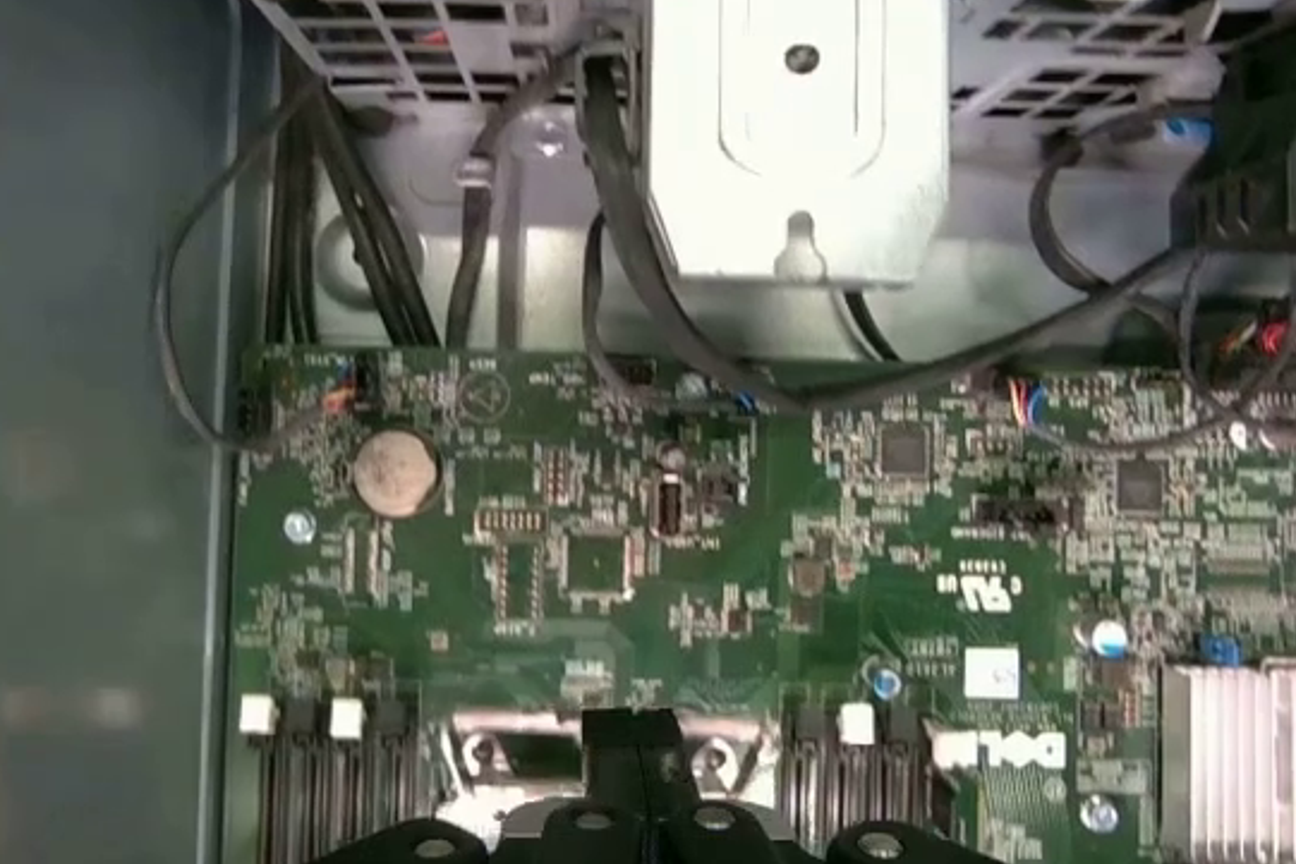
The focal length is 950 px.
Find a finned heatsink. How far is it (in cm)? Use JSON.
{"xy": [1254, 764], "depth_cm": 22.1}
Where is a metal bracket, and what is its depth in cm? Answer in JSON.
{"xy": [798, 32], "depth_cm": 15.2}
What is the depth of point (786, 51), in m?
0.154
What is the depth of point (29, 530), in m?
0.143
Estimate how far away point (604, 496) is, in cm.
23.1
